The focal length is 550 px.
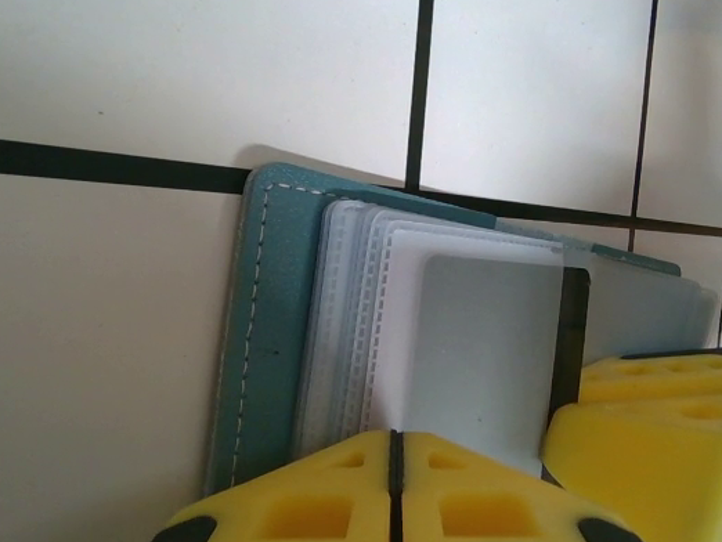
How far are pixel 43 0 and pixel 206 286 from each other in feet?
0.14

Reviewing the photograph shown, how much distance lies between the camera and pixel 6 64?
2.53 inches

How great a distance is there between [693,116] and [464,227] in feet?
0.47

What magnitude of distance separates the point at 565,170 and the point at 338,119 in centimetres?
7.5

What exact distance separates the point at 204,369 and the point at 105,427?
0.049ft

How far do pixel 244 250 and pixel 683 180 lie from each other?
0.18 m

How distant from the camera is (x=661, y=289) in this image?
0.18 metres

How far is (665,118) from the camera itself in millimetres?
177

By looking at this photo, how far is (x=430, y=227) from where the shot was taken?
0.315 feet

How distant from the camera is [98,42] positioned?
0.230 ft

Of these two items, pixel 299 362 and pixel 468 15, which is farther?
pixel 468 15

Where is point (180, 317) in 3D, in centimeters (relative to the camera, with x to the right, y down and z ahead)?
(-2.6, 0.7, 8.1)

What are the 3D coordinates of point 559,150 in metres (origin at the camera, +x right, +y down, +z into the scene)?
(0.051, -0.031, 0.138)

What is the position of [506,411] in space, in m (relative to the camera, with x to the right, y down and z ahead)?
(0.030, 0.029, 0.113)

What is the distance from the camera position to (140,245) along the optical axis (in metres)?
0.08

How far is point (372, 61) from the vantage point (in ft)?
0.32

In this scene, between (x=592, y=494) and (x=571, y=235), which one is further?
(x=571, y=235)

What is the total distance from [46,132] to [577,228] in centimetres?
12.7

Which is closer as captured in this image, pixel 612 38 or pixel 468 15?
pixel 468 15

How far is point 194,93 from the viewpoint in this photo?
78 millimetres

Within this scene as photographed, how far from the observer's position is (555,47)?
0.434ft

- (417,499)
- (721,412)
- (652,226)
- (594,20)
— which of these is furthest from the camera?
(652,226)

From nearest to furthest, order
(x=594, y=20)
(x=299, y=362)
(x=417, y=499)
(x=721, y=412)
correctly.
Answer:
1. (x=417, y=499)
2. (x=299, y=362)
3. (x=721, y=412)
4. (x=594, y=20)
